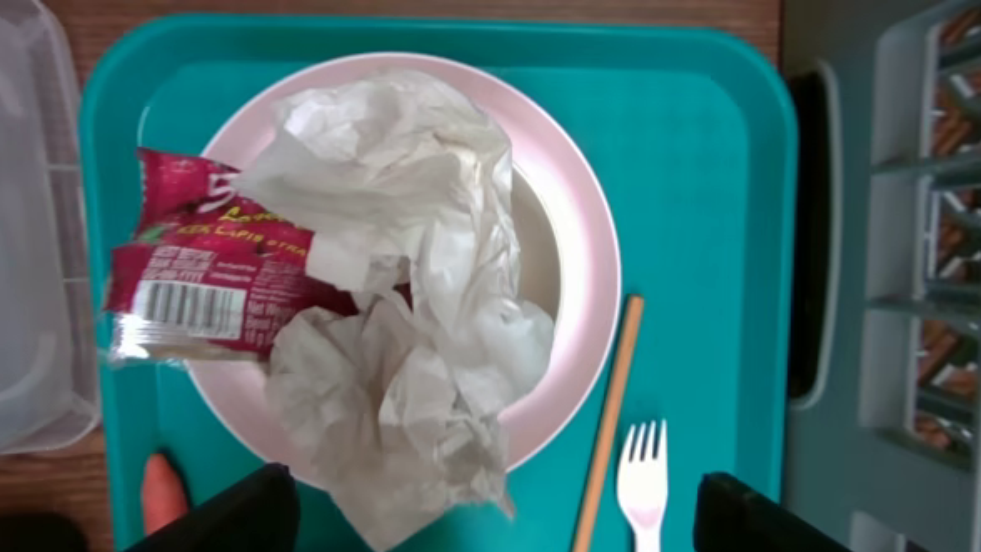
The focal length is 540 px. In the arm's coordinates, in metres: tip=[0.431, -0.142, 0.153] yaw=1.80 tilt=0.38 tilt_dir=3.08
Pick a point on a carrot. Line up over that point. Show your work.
Carrot: at (166, 506)
Where the gripper would land: (469, 393)
Error right in the image ~ -0.124 m
Error up in the image ~ -0.066 m
Image right, in the arm's axes = (cos(yaw), sin(yaw)) = (cos(1.80), sin(1.80)) = (-0.227, 0.974)
Image up, in the arm's axes = (-sin(yaw), cos(yaw)) = (-0.974, -0.227)
Move = error right * image right + error up * image up = -0.124 * (-0.227, 0.974) + (-0.066) * (-0.974, -0.227) = (0.092, -0.106) m
Target = tip + move = (0.431, -0.142) + (0.092, -0.106) = (0.523, -0.248) m
Distance to move = sqrt(0.092**2 + (-0.106)**2) = 0.140 m
Lined up already (within 0.02 m)? 0.140 >= 0.02, so no
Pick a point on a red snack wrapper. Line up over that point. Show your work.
Red snack wrapper: at (209, 289)
Where the gripper would land: (469, 393)
Error right in the image ~ -0.079 m
Error up in the image ~ 0.031 m
Image right, in the arm's axes = (cos(yaw), sin(yaw)) = (cos(1.80), sin(1.80)) = (-0.227, 0.974)
Image up, in the arm's axes = (-sin(yaw), cos(yaw)) = (-0.974, -0.227)
Move = error right * image right + error up * image up = -0.079 * (-0.227, 0.974) + 0.031 * (-0.974, -0.227) = (-0.012, -0.084) m
Target = tip + move = (0.431, -0.142) + (-0.012, -0.084) = (0.419, -0.226) m
Distance to move = sqrt((-0.012)**2 + (-0.084)**2) = 0.085 m
Lined up already (within 0.02 m)? 0.085 >= 0.02, so no
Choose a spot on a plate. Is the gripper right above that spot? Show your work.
Plate: at (554, 172)
Where the gripper would land: (469, 393)
Error right in the image ~ 0.038 m
Error up in the image ~ 0.074 m
Image right, in the arm's axes = (cos(yaw), sin(yaw)) = (cos(1.80), sin(1.80)) = (-0.227, 0.974)
Image up, in the arm's axes = (-sin(yaw), cos(yaw)) = (-0.974, -0.227)
Move = error right * image right + error up * image up = 0.038 * (-0.227, 0.974) + 0.074 * (-0.974, -0.227) = (-0.081, 0.020) m
Target = tip + move = (0.431, -0.142) + (-0.081, 0.020) = (0.350, -0.122) m
Distance to move = sqrt((-0.081)**2 + 0.020**2) = 0.083 m
Lined up (within 0.02 m)? 0.083 >= 0.02, so no
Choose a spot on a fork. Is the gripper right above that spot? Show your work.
Fork: at (643, 461)
Where the gripper would land: (469, 393)
Error right in the image ~ 0.087 m
Error up in the image ~ -0.054 m
Image right, in the arm's axes = (cos(yaw), sin(yaw)) = (cos(1.80), sin(1.80)) = (-0.227, 0.974)
Image up, in the arm's axes = (-sin(yaw), cos(yaw)) = (-0.974, -0.227)
Move = error right * image right + error up * image up = 0.087 * (-0.227, 0.974) + (-0.054) * (-0.974, -0.227) = (0.033, 0.097) m
Target = tip + move = (0.431, -0.142) + (0.033, 0.097) = (0.464, -0.045) m
Distance to move = sqrt(0.033**2 + 0.097**2) = 0.102 m
Lined up (within 0.02 m)? 0.102 >= 0.02, so no
